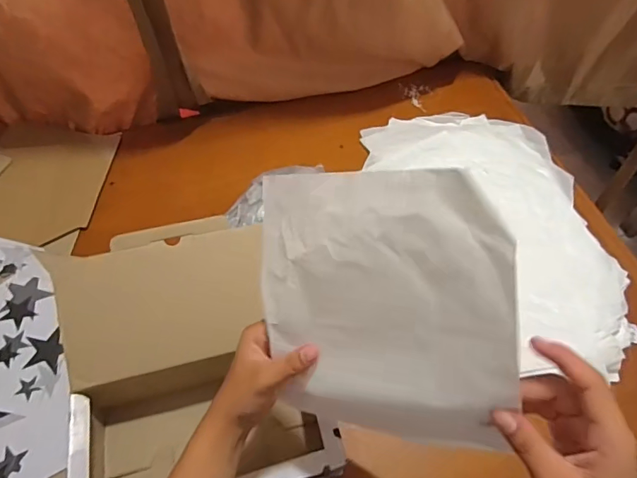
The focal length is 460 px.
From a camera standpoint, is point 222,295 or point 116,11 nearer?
point 222,295

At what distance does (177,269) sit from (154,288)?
34mm

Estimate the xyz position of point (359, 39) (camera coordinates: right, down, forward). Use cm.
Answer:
(7.3, -35.2, 82.1)

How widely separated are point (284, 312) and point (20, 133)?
0.731m

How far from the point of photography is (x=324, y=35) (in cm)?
80.9

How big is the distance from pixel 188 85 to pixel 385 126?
36.5cm

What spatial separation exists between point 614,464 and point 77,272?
1.744 feet

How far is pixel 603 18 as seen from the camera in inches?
35.41

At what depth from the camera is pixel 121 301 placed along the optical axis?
0.539 metres

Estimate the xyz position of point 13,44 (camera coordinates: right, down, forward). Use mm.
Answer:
(-433, -277, 659)

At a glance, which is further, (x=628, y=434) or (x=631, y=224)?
(x=631, y=224)

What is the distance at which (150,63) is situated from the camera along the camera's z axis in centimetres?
76.0

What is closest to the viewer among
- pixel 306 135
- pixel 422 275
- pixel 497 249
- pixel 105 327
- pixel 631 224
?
pixel 497 249

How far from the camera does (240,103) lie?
0.914m

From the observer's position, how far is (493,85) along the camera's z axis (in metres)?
0.945

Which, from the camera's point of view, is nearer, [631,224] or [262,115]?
[262,115]

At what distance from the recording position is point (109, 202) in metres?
0.771

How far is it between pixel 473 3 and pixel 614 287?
55.9 cm

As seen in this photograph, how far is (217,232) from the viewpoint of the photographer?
56.2 cm

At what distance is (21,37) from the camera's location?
655 millimetres

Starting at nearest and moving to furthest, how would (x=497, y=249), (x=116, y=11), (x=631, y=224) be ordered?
1. (x=497, y=249)
2. (x=116, y=11)
3. (x=631, y=224)

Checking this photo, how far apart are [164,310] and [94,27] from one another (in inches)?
17.23

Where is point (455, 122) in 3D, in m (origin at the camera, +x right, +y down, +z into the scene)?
(0.258, -0.218, 0.871)
